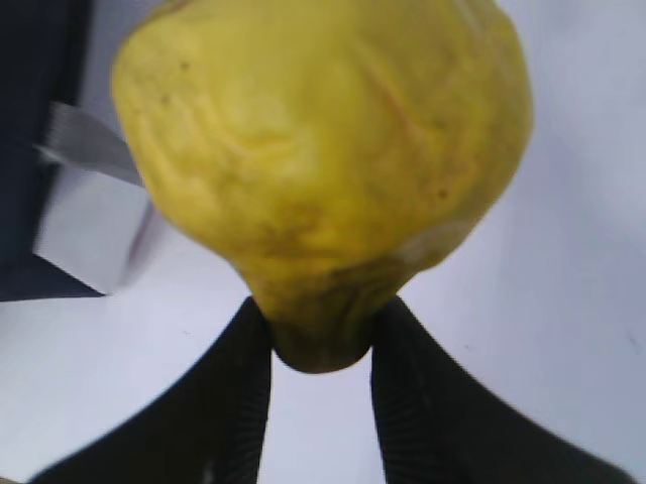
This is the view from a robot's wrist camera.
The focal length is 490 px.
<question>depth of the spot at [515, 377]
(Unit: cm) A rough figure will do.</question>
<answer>Its depth is about 28 cm.</answer>
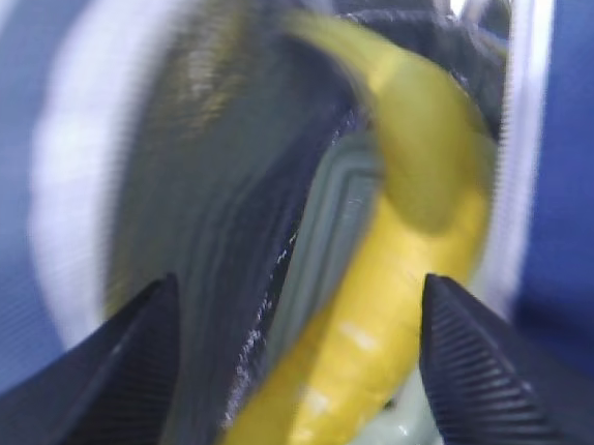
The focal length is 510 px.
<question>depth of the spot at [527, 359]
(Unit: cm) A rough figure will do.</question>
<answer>Its depth is about 8 cm.</answer>
